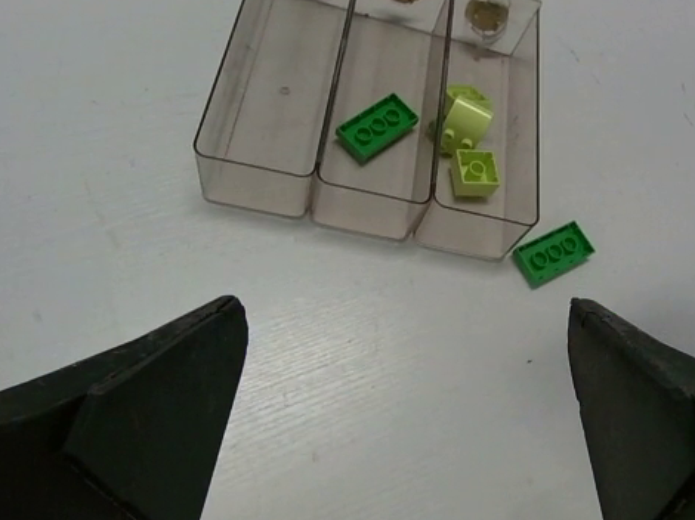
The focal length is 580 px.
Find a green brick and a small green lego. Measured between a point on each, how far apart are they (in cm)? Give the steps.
Green brick: pixel (374, 129), depth ~ 46.3 cm
Small green lego: pixel (473, 170), depth ~ 46.9 cm
Offset in the image plane ~ 8.6 cm
Depth offset = 46.9 - 46.3 = 0.6 cm
Total distance = sqrt(offset in the image plane**2 + depth offset**2) = sqrt(8.6**2 + 0.6**2) = 8.6 cm
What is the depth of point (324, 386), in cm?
38.0
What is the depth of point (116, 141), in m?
0.414
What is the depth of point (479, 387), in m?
0.409
